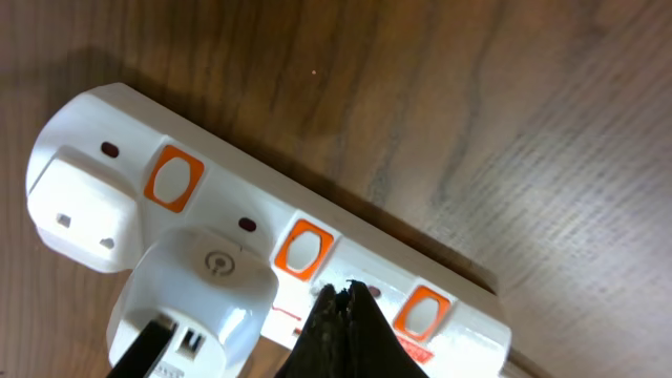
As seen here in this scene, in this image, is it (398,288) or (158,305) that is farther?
(398,288)

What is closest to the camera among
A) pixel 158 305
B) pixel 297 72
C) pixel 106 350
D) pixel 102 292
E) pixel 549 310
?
pixel 158 305

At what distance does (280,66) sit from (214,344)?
94mm

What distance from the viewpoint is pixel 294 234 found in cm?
12.7

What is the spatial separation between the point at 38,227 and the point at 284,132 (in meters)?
0.103

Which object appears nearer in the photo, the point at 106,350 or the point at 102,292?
the point at 102,292

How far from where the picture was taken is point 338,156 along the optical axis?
0.133m

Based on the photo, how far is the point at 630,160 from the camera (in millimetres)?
117

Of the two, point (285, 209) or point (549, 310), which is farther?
point (549, 310)

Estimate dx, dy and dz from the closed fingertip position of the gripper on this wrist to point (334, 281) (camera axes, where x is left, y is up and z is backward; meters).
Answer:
(-0.001, -0.001, -0.035)

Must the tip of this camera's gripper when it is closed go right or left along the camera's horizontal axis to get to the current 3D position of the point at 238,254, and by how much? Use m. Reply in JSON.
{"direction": "left", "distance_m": 0.031}

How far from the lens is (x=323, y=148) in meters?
0.132

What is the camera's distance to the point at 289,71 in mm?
120

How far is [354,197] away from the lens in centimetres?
14.0

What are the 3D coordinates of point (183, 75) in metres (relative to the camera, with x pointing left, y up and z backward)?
(0.056, 0.042, -0.126)

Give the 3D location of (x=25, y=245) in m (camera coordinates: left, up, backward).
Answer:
(0.171, -0.032, -0.188)

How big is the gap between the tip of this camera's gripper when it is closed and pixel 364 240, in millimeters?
42

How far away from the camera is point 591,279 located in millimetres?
142

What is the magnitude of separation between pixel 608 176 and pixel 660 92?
0.099 ft

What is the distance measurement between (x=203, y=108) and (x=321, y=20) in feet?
0.184

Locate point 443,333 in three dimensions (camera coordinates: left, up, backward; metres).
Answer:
(-0.044, -0.058, -0.136)

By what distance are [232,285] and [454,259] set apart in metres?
0.095

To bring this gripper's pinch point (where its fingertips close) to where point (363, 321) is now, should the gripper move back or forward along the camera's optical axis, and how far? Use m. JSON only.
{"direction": "back", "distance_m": 0.025}

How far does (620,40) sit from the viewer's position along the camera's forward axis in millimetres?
102

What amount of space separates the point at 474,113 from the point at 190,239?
10.3 cm

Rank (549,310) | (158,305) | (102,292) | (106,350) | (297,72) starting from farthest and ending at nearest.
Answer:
(106,350) > (102,292) > (549,310) > (297,72) > (158,305)

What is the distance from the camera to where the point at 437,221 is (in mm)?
140
